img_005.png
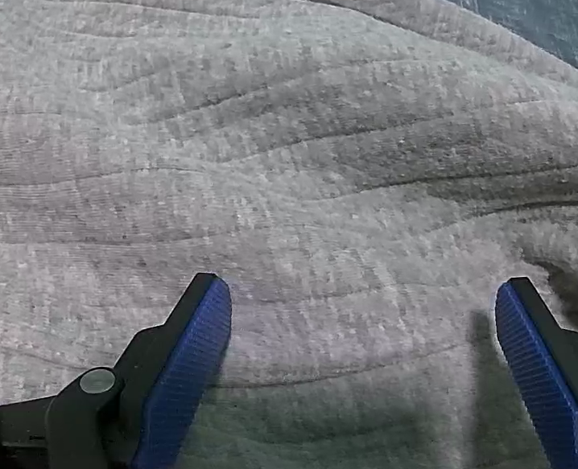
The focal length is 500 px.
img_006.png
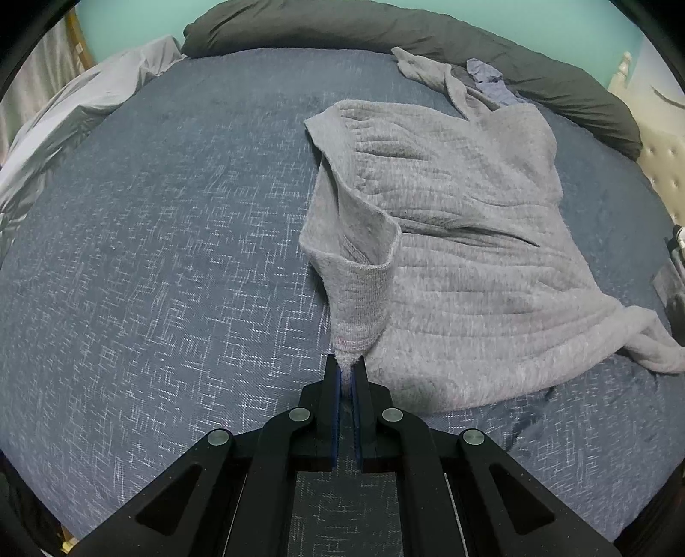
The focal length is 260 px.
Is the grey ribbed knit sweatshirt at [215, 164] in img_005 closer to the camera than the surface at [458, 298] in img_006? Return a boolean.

true

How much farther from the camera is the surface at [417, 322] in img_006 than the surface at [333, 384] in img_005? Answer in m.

0.044 metres

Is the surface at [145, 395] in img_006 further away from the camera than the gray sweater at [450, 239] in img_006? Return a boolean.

false

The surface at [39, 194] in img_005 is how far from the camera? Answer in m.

0.132 metres

